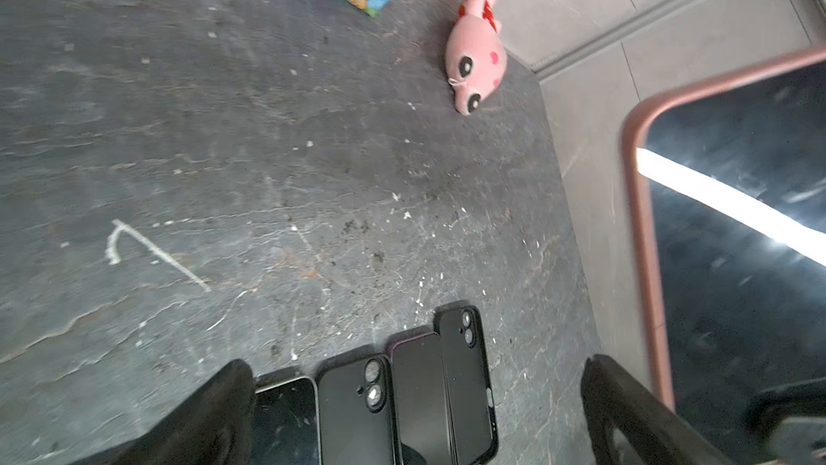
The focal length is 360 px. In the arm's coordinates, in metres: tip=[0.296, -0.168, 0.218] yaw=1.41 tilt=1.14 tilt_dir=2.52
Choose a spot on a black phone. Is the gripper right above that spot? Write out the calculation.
Black phone: pixel (355, 387)
Going straight down, the gripper lands at: (188, 384)
Offset right in the image ≈ 0.127 m
Offset up in the image ≈ -0.003 m
Image right, in the arm's axes = (cos(yaw), sin(yaw)) = (cos(1.41), sin(1.41)) = (0.160, 0.987)
Image up, in the arm's axes = (-sin(yaw), cos(yaw)) = (-0.987, 0.160)
Move = offset right · image right + offset up · image up = 0.127 · (0.160, 0.987) + (-0.003) · (-0.987, 0.160) = (0.023, 0.125) m
Goal = tip + move = (0.296, -0.168) + (0.023, 0.125) = (0.319, -0.043) m
Length of the move = √(0.023² + 0.125²) = 0.127 m
Lined up (within 0.02 m)? 0.127 ≥ 0.02, so no
